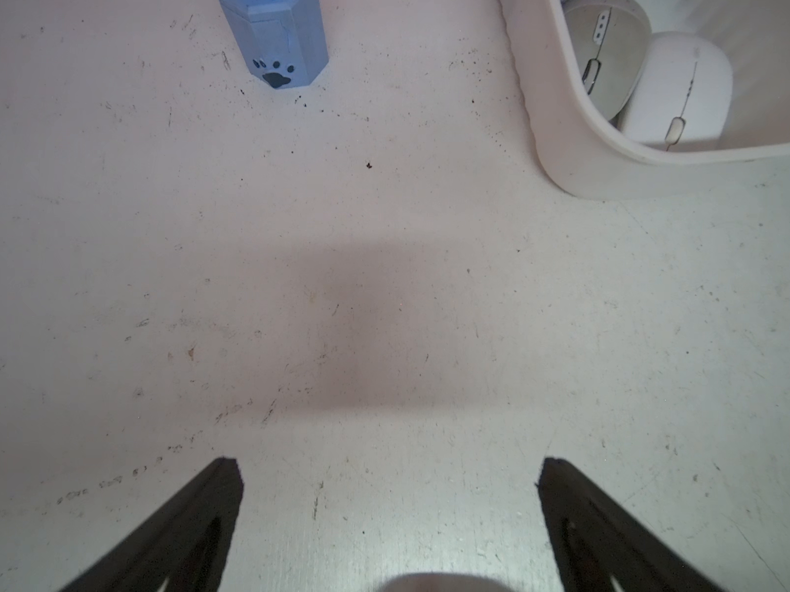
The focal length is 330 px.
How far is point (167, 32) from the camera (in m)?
0.250
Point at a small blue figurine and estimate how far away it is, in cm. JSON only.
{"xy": [275, 27], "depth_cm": 20.0}
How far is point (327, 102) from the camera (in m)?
0.239
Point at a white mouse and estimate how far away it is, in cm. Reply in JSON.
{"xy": [674, 116], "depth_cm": 20.8}
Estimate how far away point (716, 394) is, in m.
0.199
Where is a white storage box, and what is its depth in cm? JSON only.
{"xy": [749, 25], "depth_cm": 21.8}
